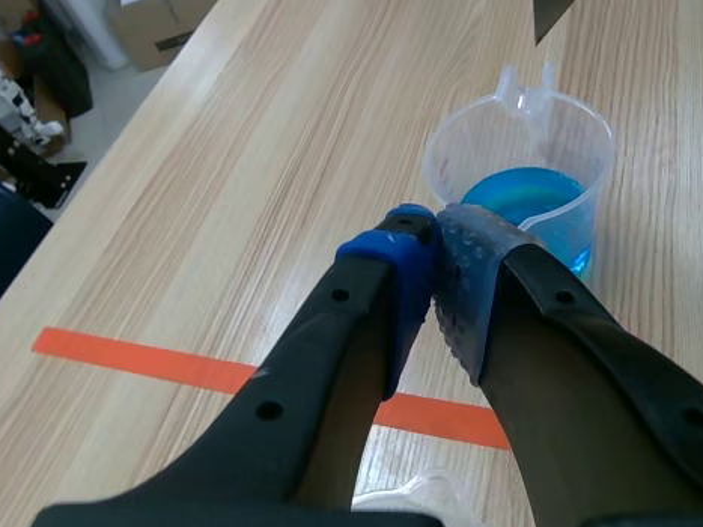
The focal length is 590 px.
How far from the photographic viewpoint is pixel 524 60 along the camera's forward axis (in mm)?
467

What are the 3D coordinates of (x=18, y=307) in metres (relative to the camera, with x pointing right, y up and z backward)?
(-0.257, -0.034, -0.469)

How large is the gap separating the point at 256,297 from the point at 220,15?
1.360 ft

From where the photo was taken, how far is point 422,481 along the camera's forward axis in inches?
11.75

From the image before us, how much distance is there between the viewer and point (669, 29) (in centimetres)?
43.8

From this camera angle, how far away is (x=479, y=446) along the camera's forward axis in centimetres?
30.0

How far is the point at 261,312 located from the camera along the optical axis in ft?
1.293

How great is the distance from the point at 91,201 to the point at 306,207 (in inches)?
8.39

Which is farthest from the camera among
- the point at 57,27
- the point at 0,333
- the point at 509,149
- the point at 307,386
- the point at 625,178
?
the point at 57,27

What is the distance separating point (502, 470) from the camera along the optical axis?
0.290 m

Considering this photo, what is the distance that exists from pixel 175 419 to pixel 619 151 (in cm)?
33.2

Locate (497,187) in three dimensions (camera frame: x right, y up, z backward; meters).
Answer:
(0.085, 0.044, -0.340)

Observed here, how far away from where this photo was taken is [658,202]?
0.352 m

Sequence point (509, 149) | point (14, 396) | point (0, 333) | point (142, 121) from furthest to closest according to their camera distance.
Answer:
1. point (142, 121)
2. point (0, 333)
3. point (14, 396)
4. point (509, 149)

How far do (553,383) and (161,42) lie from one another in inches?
93.74

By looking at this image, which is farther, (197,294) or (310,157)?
(310,157)

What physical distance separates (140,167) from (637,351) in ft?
1.726

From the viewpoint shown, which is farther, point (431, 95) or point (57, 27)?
point (57, 27)

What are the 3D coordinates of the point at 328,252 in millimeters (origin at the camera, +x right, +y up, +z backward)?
(-15, 8, -407)

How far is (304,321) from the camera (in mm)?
76

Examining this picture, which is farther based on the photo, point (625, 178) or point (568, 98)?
point (625, 178)

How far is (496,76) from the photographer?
46.6cm

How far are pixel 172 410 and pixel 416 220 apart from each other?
1.020ft
